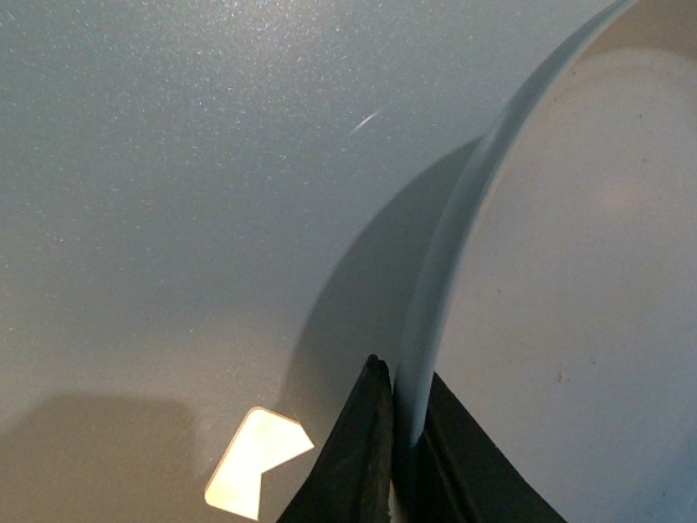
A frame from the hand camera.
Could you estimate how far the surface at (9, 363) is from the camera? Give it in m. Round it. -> 0.11 meters
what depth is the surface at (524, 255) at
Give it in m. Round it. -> 0.12 meters
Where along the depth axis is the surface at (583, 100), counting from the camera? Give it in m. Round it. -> 0.12 meters
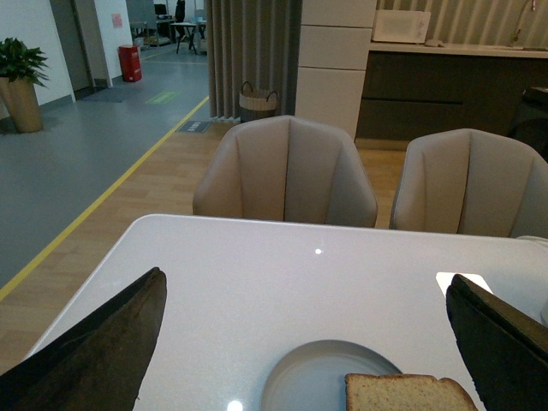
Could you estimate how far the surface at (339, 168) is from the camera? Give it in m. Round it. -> 0.86 meters
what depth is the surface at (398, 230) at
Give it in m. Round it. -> 0.81 meters
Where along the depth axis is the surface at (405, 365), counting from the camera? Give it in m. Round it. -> 0.46 meters
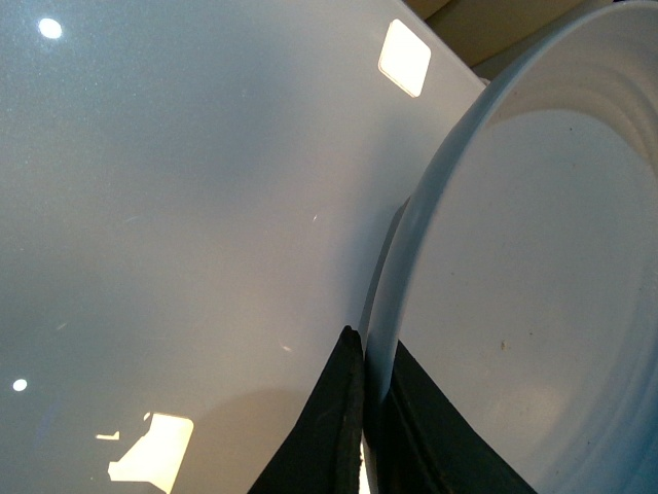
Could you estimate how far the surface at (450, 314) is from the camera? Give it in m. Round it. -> 0.12 meters
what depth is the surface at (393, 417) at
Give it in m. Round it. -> 0.07 meters
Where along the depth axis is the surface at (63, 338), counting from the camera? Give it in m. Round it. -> 0.30 meters
